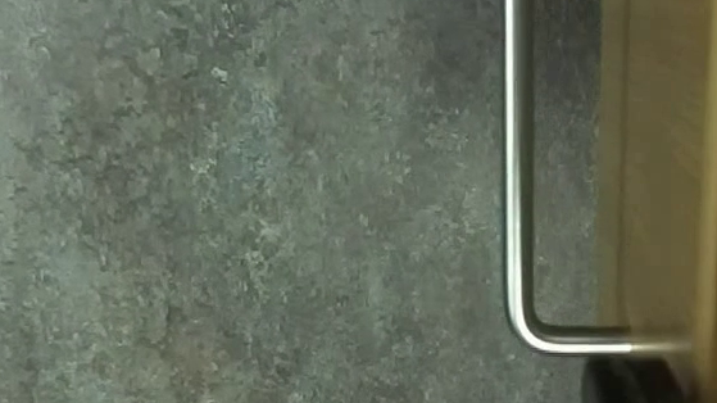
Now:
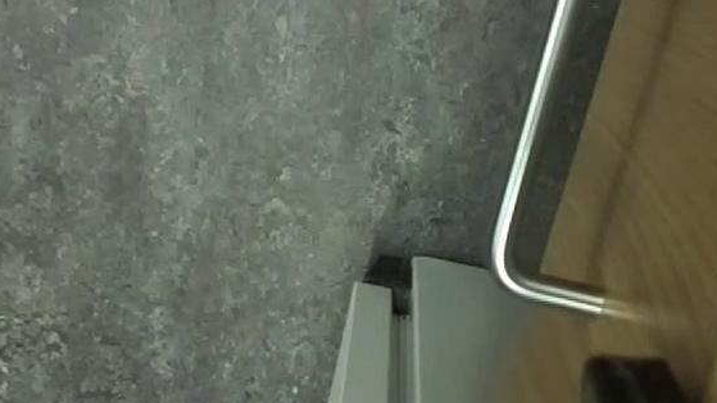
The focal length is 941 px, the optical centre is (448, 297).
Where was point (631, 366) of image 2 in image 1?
on the gripper
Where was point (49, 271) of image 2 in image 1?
out of view
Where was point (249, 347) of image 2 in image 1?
out of view
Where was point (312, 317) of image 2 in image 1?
out of view
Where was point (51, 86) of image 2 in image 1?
[398, 245]
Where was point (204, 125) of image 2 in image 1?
[543, 245]
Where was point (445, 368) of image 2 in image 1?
out of view
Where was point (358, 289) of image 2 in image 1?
out of view
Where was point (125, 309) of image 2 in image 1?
out of view
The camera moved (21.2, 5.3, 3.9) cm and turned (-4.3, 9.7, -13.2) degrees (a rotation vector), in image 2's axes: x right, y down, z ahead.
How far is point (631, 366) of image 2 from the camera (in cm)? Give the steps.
Match in image 1: it moves with the camera, so can't triangulate
Estimated depth ≈ 16.2 cm
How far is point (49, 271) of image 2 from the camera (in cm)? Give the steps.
Match in image 1: out of view, so can't triangulate
Estimated depth ≈ 107.6 cm
